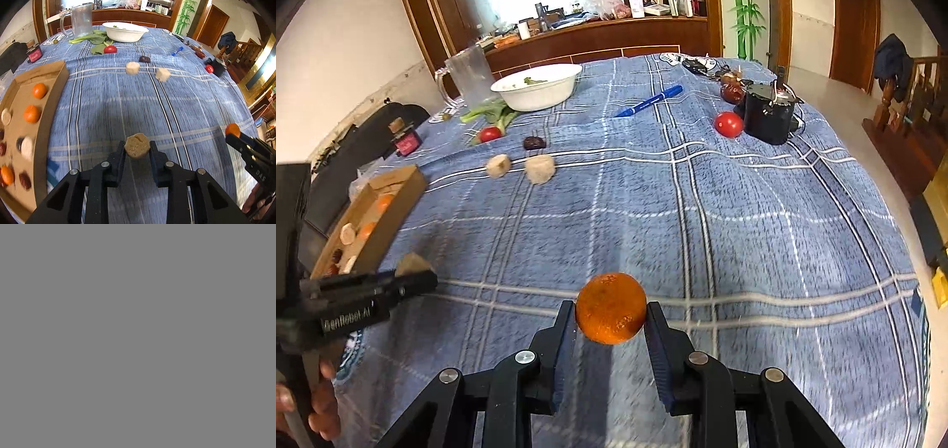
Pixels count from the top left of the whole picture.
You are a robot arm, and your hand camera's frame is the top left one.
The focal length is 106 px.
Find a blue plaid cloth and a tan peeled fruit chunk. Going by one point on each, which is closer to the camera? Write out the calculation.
Blue plaid cloth: pixel (107, 107), depth ≈ 15.9 cm
Tan peeled fruit chunk: pixel (137, 147), depth ≈ 9.6 cm
Compare the depths: 9.6 < 15.9
Answer: tan peeled fruit chunk
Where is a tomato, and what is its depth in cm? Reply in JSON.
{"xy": [110, 49], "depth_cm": 21.3}
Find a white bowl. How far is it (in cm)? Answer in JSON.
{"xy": [125, 33], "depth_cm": 23.3}
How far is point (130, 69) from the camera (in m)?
0.19
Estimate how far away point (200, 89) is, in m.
0.22
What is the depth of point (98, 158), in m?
0.12
